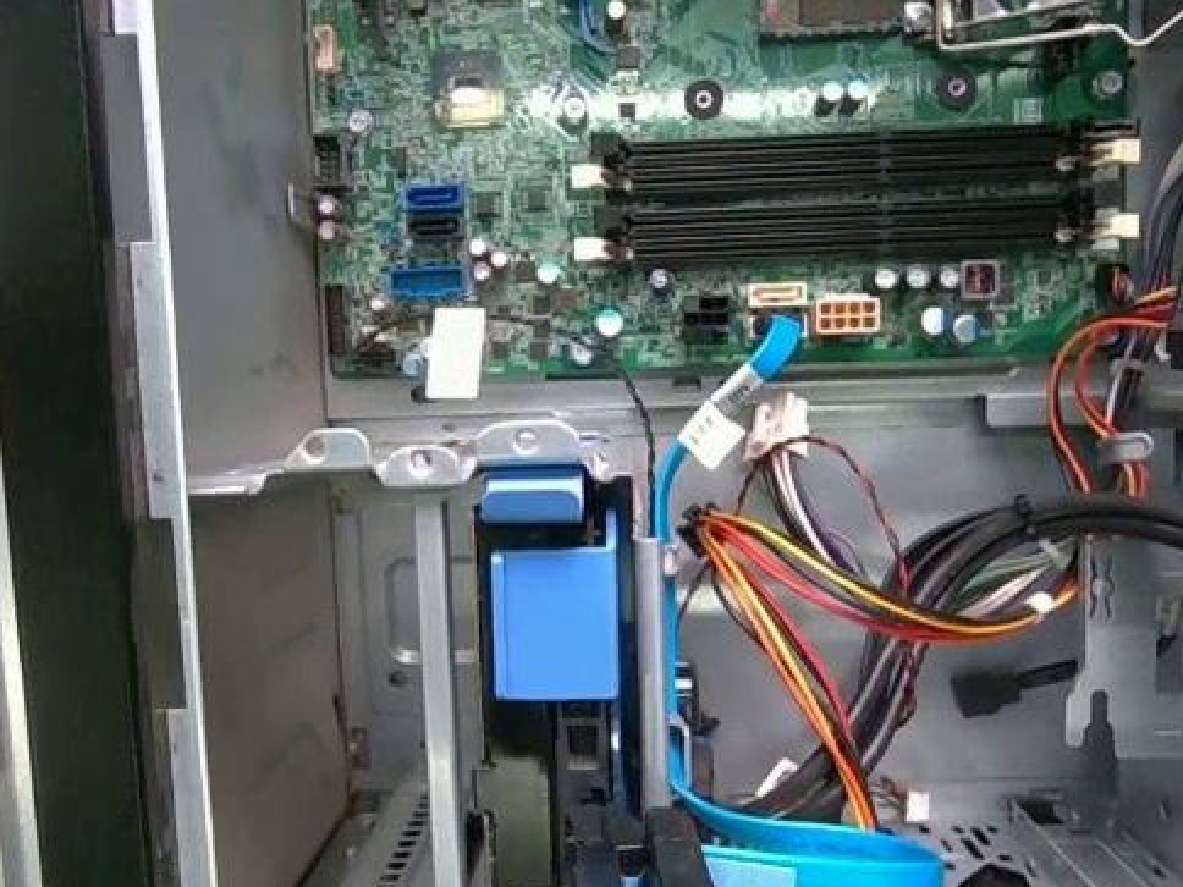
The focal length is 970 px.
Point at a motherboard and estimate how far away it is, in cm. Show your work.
Position in the image: (641, 113)
Opposite edges: (314, 128), (1128, 128)
Size in pixels = 1128 − 314 = 814 px
Real size ≈ 24.1 cm
Distance from the camera = focal length × real size / size in pixels = 970 × 24.1 / 814 = 28.7 cm
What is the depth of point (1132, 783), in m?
0.30
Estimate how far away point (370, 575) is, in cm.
32.7
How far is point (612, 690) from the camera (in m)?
0.17
